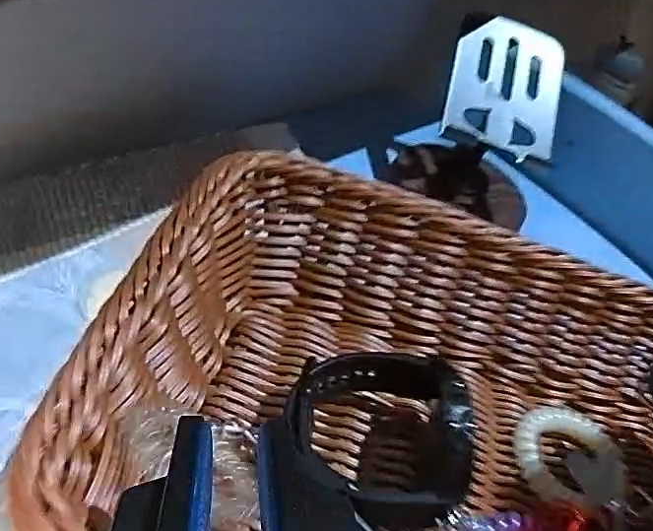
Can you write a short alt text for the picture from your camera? A brown woven basket holds a black banded item and a pale ring, with a slotted metal-looking piece standing behind it.
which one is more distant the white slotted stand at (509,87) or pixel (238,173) the white slotted stand at (509,87)
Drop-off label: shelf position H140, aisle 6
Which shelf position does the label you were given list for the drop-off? The label lists shelf position H140.
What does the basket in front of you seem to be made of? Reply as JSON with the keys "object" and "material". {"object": "basket", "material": "woven wicker or a wicker-like material"}
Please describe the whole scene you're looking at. I'm looking down into a brown woven basket that holds a black looped band, a pale ridged ring, some clear crinkled material and something shiny and red. Behind the basket, a light slotted plate stands upright near a round brown object and a blue surface. My dark gripper fingers with blue edges show at the bottom of the view.
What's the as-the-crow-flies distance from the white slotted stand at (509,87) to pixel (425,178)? 8.2cm
